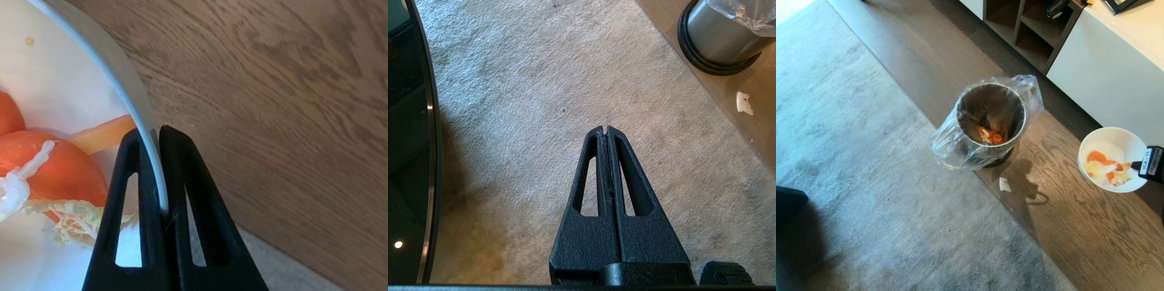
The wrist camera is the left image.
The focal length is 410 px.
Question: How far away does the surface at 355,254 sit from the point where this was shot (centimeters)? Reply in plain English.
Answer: Close to 67.0 cm.

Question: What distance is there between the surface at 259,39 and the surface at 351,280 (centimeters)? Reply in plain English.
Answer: Best guess: 41.5 cm.

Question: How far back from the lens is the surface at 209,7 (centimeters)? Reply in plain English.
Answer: Estimated at 51.1 cm.

